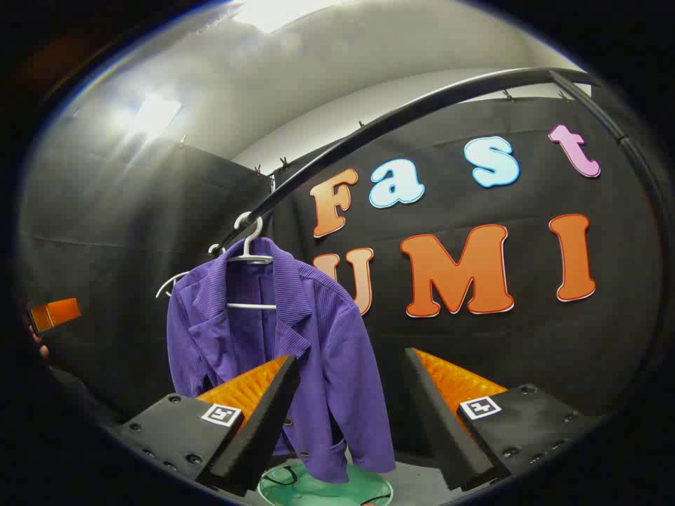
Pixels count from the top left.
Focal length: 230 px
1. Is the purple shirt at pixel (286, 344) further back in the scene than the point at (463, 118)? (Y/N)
N
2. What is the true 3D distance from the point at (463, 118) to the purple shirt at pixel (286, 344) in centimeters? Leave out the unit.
112.4
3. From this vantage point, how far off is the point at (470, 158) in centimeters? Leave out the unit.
68.8
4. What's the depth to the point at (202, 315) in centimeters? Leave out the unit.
35.8
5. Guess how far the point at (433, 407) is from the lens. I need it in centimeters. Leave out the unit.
6.6
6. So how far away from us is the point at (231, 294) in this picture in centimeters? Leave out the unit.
40.9
